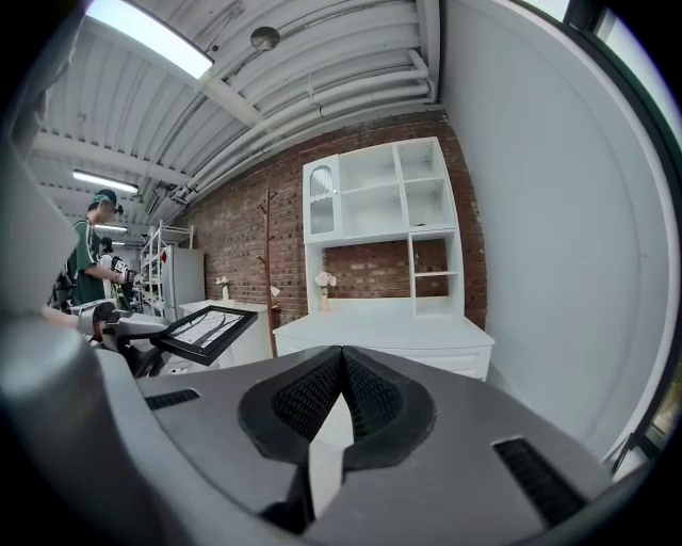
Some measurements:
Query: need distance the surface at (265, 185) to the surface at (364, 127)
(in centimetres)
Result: 133
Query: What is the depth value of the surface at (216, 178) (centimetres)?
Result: 194
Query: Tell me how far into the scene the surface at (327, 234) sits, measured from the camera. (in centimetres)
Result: 110
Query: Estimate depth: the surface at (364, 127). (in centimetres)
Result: 134
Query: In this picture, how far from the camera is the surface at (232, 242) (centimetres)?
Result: 200
